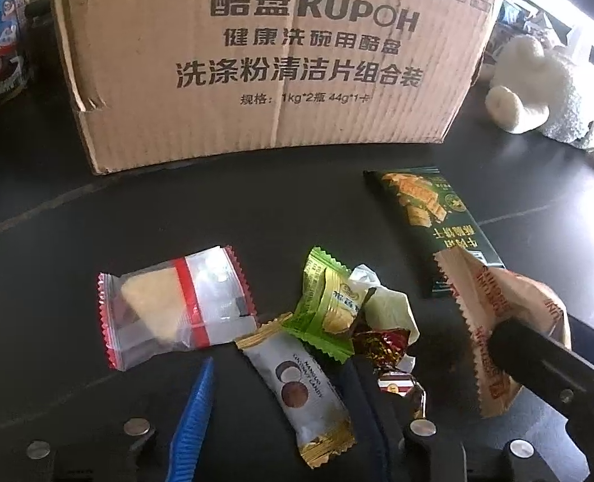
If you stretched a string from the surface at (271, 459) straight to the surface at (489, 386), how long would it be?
82mm
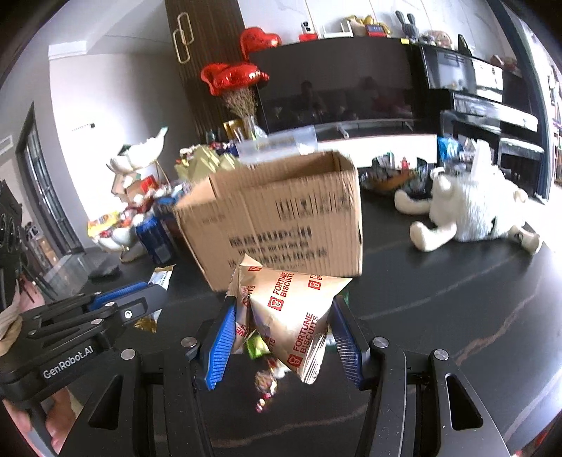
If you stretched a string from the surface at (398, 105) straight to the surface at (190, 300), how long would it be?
1791mm
